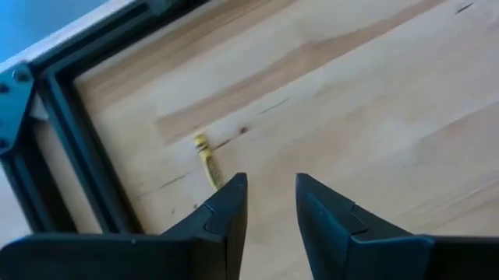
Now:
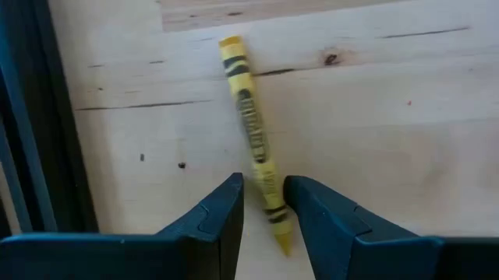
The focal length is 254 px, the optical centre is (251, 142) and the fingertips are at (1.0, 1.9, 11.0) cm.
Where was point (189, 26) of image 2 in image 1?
[176, 140]
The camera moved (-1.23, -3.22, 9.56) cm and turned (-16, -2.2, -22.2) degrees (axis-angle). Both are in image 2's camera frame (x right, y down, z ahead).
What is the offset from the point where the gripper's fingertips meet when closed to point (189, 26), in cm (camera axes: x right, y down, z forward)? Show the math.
Match in image 1: (176, 140)
Lens distortion: small
Corrected for the turn = (176, 140) rotated by (16, 2.2, 22.2) degrees = (203, 41)
Disparity in y = 41 - 26 = 15 px
Pixels from centre = 41 - 142 = -101 px
Depth = (focal length · move down - pixels from centre · move ahead) / disparity = (254 · (-3.22) - (-101) · 9.56) / 15 = (-817.88 - (-965.56)) / 15 = 147.68 / 15 = 9.8 cm
Right of the camera = (x - centre x) · depth / focal length = (189 - 251) · 9.8 / 254 = -2.4 cm
Down from the camera = (y - centre y) · depth / focal length = (26 - 142) · 9.8 / 254 = -4.5 cm
Offset = (right, down, depth) - fingertips = (-2.4, -4.5, 9.8) - (1.0, 1.9, 11.0) = (-3.4, -6.4, -1.2) cm
If I closed now, would that point be between the fingertips? no
